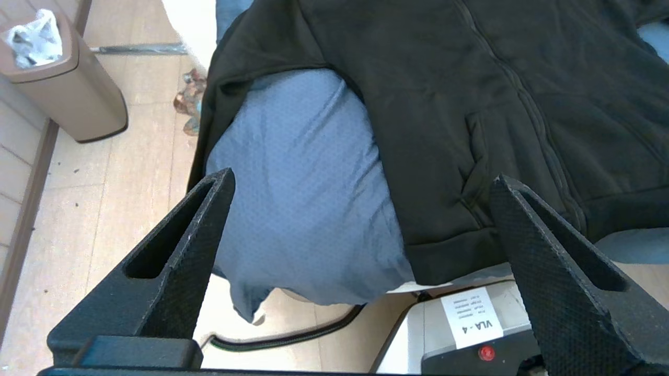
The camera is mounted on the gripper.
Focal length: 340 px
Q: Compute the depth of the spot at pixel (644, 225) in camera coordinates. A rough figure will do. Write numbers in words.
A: Thirty-eight centimetres.
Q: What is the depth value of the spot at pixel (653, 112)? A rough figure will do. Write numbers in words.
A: Forty-two centimetres.
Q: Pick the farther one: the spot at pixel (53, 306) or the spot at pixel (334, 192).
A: The spot at pixel (53, 306).
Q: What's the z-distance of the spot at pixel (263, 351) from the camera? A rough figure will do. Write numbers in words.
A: Ninety-two centimetres.
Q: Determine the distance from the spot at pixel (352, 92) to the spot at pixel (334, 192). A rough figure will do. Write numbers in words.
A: Thirteen centimetres.
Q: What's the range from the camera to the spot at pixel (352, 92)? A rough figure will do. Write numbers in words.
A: Forty-two centimetres.
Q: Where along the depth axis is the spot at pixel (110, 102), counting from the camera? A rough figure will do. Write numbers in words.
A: One hundred five centimetres.
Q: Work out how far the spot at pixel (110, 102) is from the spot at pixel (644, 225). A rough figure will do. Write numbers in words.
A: One hundred twenty-nine centimetres.
